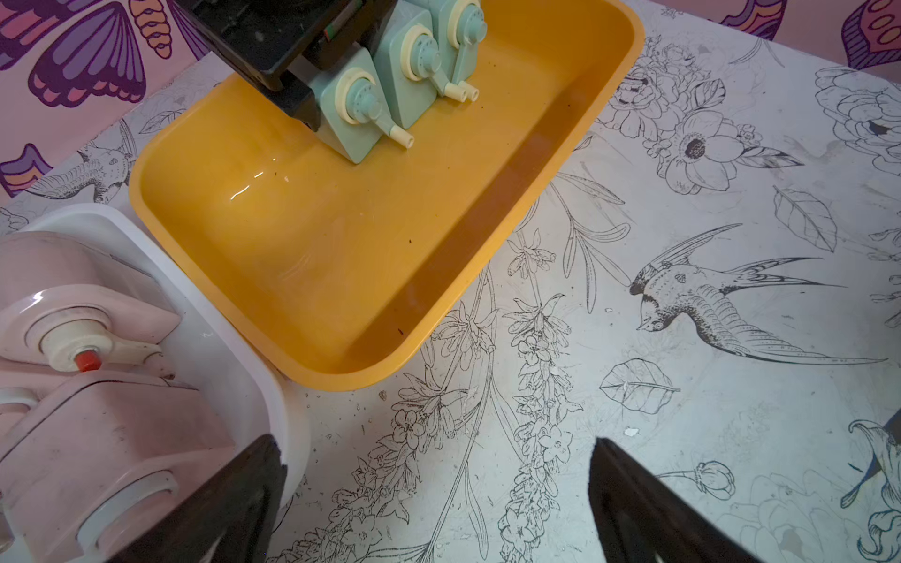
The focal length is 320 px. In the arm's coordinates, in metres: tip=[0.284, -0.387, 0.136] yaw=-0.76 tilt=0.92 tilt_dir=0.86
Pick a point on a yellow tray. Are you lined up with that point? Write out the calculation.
Yellow tray: pixel (333, 253)
Spot straight below the gripper: (447, 446)
Gap right in the picture ≈ -0.090 m
Gap up in the picture ≈ 0.132 m
Picture right, in the arm's axes = (cos(yaw), sin(yaw)) = (cos(-0.76), sin(-0.76)) = (0.725, -0.689)
Picture up, in the arm's axes = (-sin(yaw), cos(yaw)) = (0.689, 0.725)
Move = gap right × picture right + gap up × picture up = -0.090 × (0.725, -0.689) + 0.132 × (0.689, 0.725) = (0.026, 0.158) m
Target = tip + move = (0.284, -0.387) + (0.026, 0.158) = (0.310, -0.229) m
Distance to move = √(0.026² + 0.158²) = 0.160 m
Lined up (within 0.02 m)? 0.160 ≥ 0.02, so no
